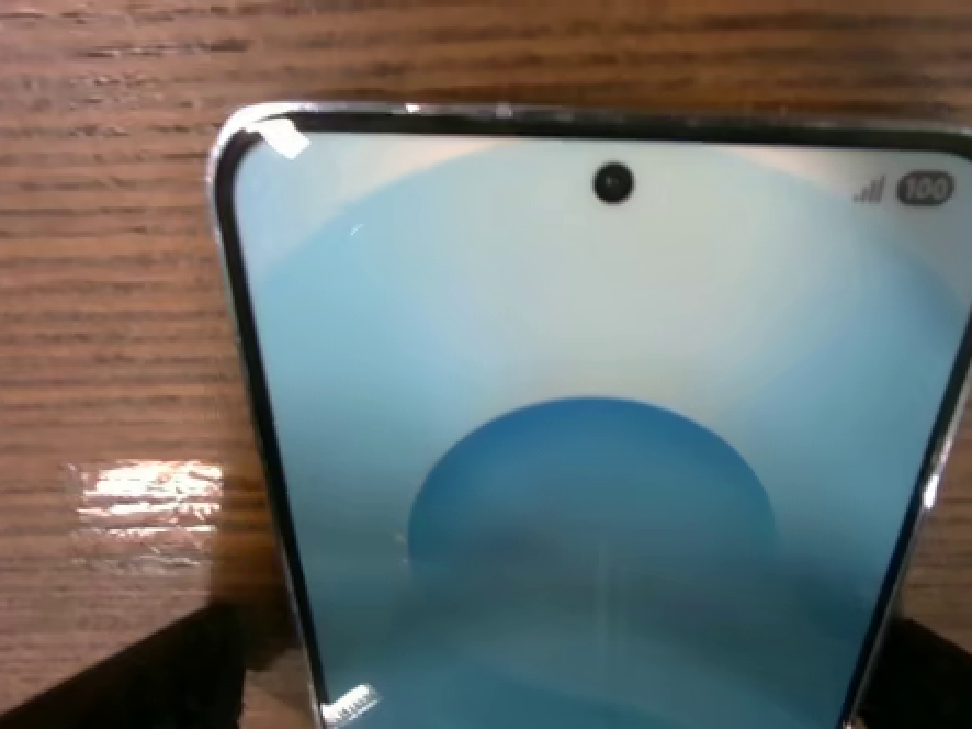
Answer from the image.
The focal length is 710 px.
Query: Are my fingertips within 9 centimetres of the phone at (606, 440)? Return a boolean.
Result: True
